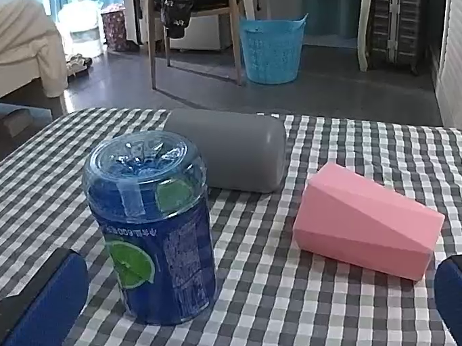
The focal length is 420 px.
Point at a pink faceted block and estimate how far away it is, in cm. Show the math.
Location: (355, 221)
Edges: (355, 264), (380, 185)
Size in pixels = √((380 − 355)² + (264 − 185)²) = 83 px
Real size ≈ 5.7 cm
Distance = focal length × real size / size in pixels = 420 × 5.7 / 83 = 28.8 cm
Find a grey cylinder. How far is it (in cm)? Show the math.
Location: (242, 147)
Edges: (221, 188), (228, 112)
Size in pixels = √((228 − 221)² + (188 − 112)²) = 76 px
Real size ≈ 6.6 cm
Distance = focal length × real size / size in pixels = 420 × 6.6 / 76 = 36.5 cm
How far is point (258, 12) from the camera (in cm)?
278.6
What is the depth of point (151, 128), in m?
0.502
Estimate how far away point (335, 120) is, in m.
0.508
